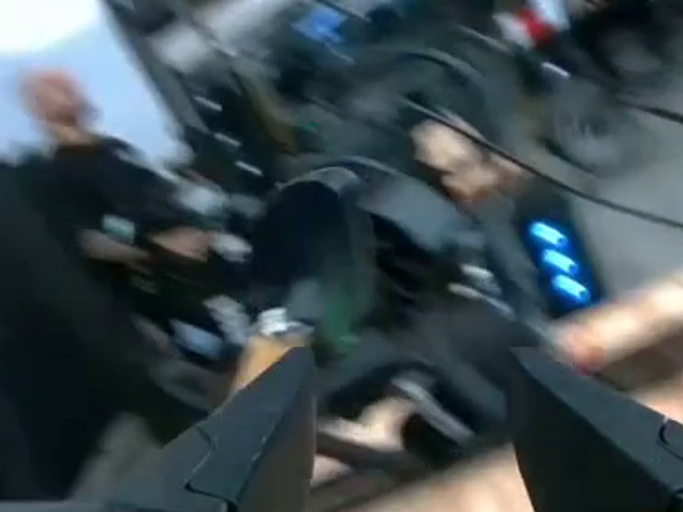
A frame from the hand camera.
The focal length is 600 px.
What depth does the camera see the surface at (434, 219) at? Measure in feet.
About 1.0 ft.

What depth does the camera see the surface at (663, 175) at? Measure in feet.
About 9.9 ft.

What depth does the camera see the surface at (153, 98) at? Measure in feet.
About 10.4 ft.

What depth does the camera see the surface at (212, 432) at? Measure in feet.
About 0.2 ft.

What depth does the camera see the surface at (138, 355) at? Measure in feet.
About 2.1 ft.

What depth does the camera see the surface at (122, 101) at? Measure in feet.
About 10.4 ft.

